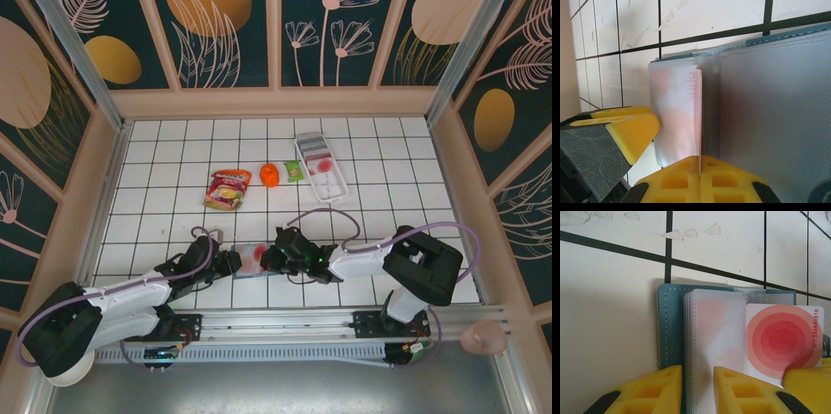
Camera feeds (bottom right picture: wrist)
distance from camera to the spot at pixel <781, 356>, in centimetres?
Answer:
It's about 11.5 centimetres away.
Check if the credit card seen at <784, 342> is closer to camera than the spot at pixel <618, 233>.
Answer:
No.
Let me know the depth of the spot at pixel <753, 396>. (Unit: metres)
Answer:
I'd estimate 0.070 metres.
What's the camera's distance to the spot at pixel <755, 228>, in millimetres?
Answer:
Its depth is about 145 millimetres.
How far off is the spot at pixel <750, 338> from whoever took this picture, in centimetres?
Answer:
11.8 centimetres, roughly.
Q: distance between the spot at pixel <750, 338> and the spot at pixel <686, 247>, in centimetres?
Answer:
About 7.5 centimetres.
